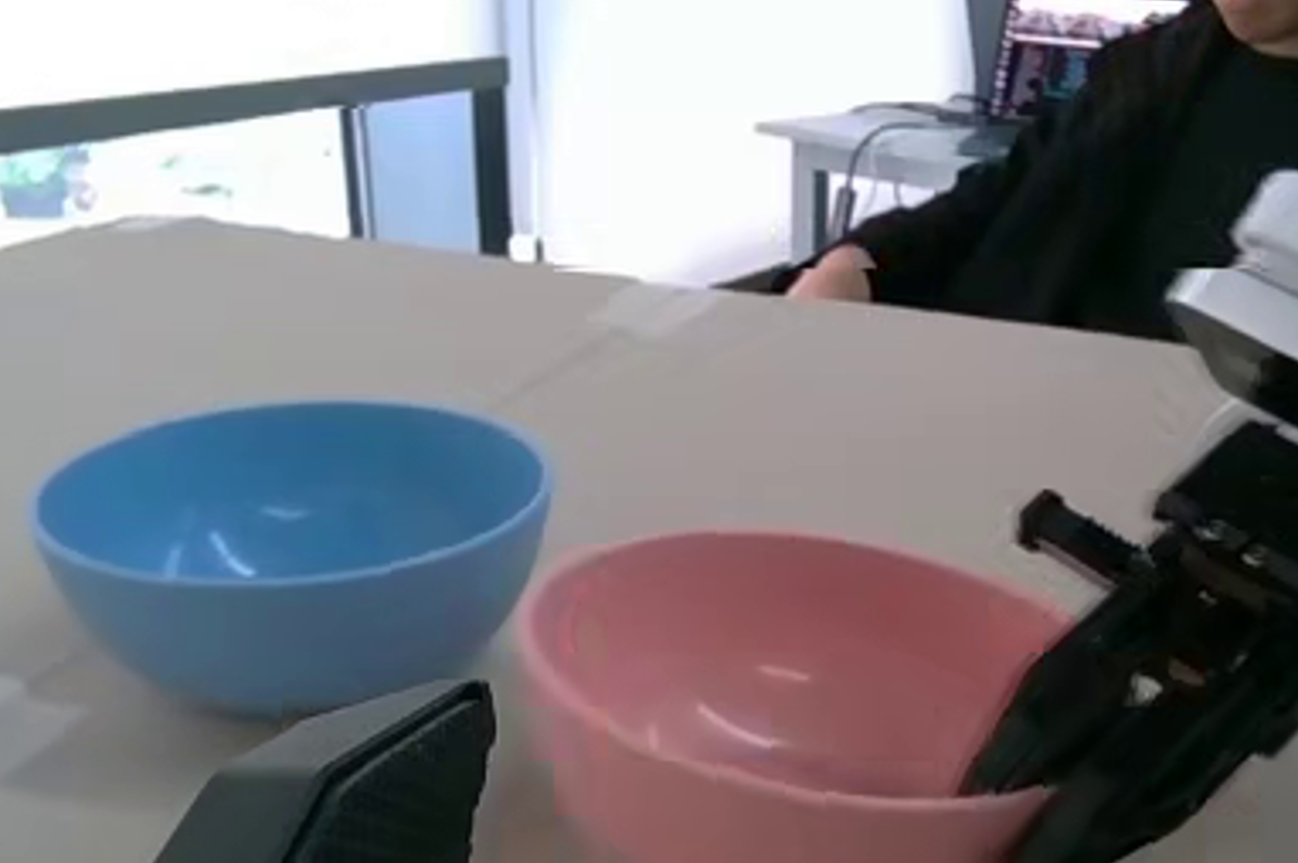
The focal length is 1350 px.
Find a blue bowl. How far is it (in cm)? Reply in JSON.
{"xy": [225, 548], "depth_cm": 41.6}
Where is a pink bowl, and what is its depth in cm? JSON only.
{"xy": [762, 708], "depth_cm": 35.3}
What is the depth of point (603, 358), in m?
0.688
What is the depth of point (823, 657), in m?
0.359
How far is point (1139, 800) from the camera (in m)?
0.264
